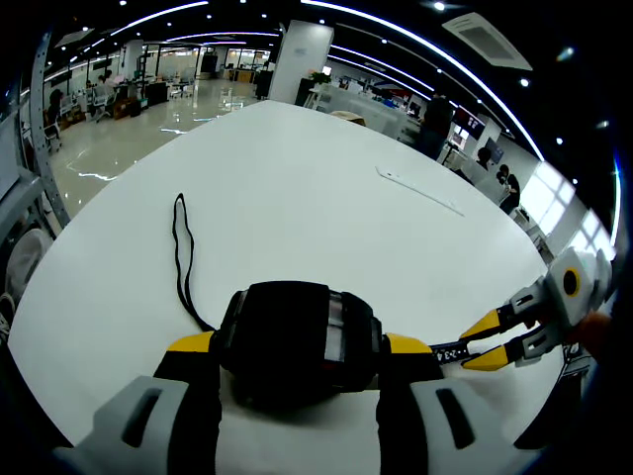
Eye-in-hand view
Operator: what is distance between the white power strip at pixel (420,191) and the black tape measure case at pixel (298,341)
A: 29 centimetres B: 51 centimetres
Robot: B
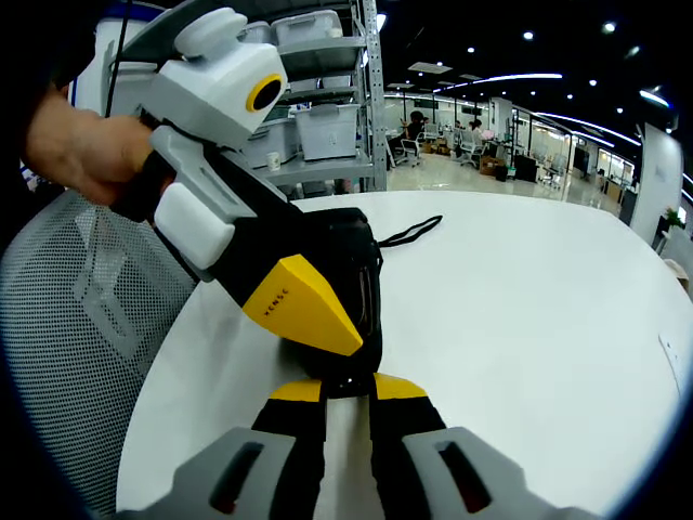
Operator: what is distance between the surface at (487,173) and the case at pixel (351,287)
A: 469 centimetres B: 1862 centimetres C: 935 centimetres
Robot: A
